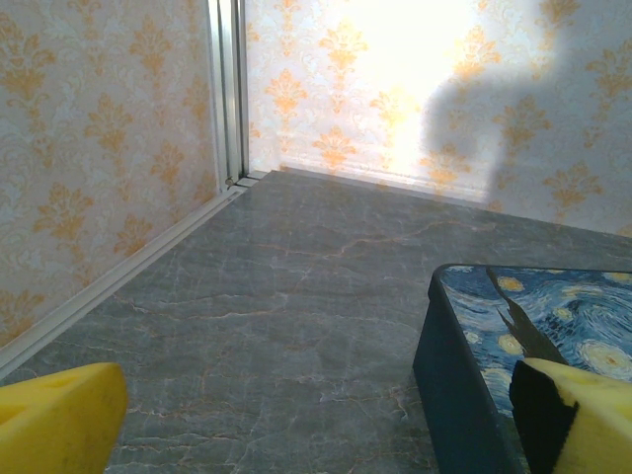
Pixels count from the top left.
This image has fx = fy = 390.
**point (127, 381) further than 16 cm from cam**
Yes

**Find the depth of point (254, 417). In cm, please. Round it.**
22 cm

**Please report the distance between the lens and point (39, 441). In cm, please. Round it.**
7 cm

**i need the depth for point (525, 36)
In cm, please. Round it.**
39 cm

